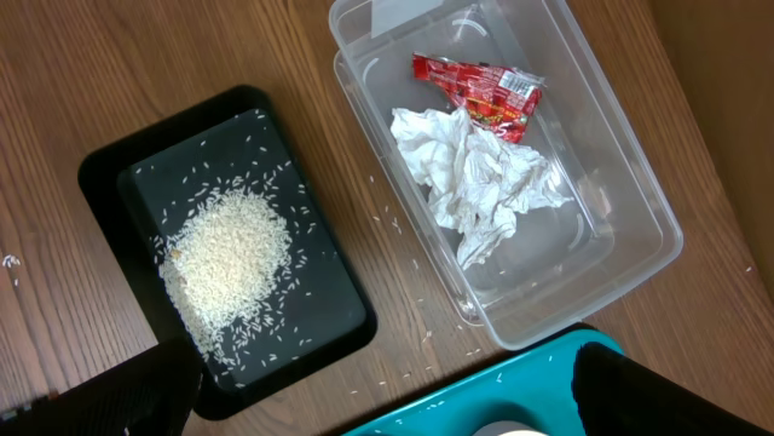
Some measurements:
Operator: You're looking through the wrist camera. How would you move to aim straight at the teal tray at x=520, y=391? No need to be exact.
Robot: 0.14 meters right / 0.28 meters down
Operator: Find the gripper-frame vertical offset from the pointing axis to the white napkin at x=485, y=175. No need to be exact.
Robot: 0.06 meters down
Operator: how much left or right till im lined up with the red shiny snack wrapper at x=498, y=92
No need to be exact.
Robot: 0.11 meters right
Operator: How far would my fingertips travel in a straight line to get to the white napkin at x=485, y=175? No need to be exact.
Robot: 0.31 meters
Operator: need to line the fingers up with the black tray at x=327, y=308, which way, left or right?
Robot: left
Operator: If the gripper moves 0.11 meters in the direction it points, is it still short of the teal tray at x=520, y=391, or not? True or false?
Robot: true
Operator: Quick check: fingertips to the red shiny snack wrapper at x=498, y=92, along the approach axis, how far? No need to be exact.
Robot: 0.33 meters
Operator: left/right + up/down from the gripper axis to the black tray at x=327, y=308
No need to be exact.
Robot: 0.06 meters left / 0.19 meters down
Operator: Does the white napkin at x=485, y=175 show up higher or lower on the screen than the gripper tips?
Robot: higher
